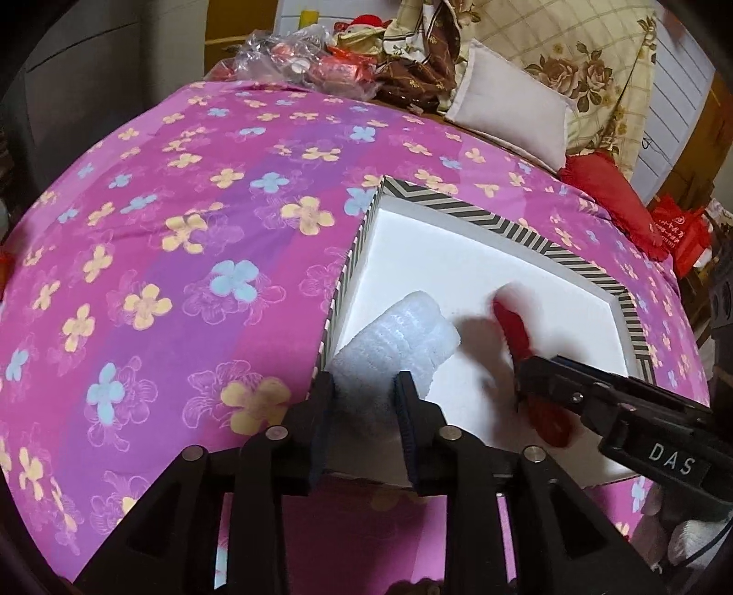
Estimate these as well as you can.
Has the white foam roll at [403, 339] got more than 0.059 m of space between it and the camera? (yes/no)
Yes
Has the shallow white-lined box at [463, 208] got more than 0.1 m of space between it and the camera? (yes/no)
Yes
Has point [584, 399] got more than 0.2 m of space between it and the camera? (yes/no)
No
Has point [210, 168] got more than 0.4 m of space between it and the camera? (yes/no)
No
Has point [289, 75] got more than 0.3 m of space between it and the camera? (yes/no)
Yes
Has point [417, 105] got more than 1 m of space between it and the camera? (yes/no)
No
